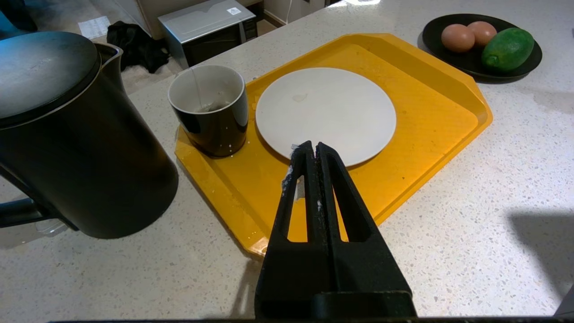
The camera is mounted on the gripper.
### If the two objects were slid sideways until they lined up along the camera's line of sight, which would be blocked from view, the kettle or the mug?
the mug

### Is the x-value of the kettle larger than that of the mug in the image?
no

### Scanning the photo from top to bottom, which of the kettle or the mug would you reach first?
the mug

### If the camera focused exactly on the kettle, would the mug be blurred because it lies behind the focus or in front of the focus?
behind the focus

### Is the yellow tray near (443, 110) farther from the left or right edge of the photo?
left

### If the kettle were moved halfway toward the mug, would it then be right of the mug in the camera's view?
no

